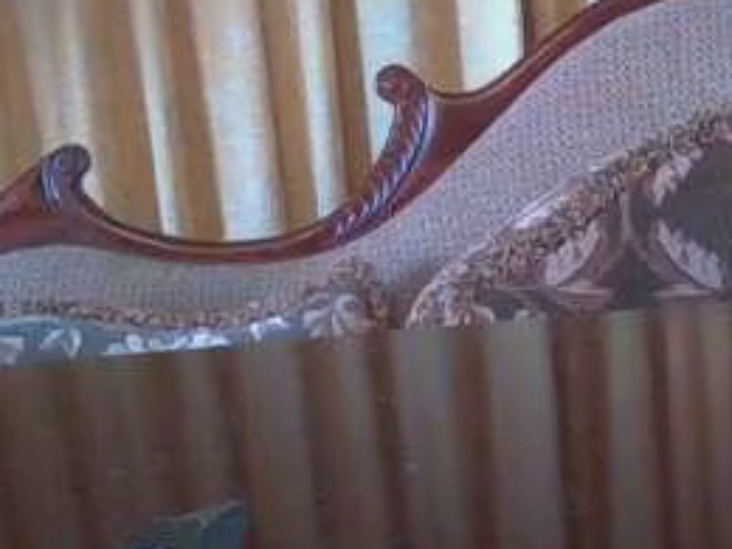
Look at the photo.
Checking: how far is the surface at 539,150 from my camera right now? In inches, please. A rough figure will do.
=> Maybe 68 inches.
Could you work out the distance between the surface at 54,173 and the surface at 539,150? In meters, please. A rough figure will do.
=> Close to 0.80 meters.
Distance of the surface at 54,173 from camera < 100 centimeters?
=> no
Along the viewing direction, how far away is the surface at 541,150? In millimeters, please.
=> Depth: 1734 millimeters.
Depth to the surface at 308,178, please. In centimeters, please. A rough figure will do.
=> I'd estimate 237 centimeters.
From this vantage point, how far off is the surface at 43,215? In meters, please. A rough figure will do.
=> 1.87 meters or so.
